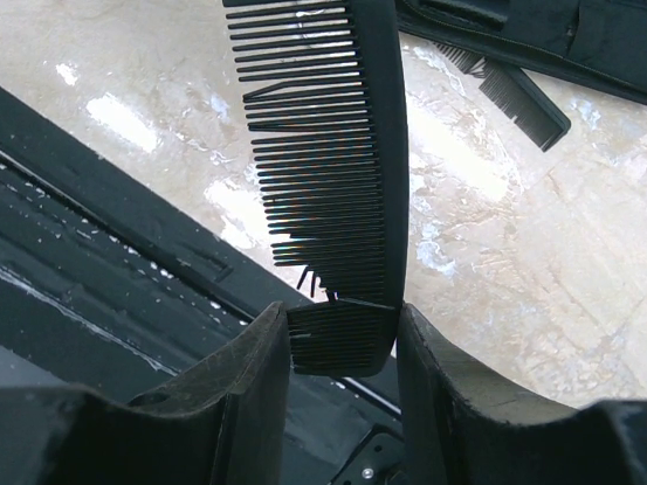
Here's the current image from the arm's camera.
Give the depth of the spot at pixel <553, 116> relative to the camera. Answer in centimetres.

31.1 cm

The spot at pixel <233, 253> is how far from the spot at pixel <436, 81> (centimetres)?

18.1 cm

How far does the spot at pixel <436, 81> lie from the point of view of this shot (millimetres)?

305 mm

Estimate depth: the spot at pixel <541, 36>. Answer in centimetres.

28.4 cm

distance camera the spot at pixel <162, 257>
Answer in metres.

0.325 m

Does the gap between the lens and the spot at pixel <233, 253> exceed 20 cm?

yes

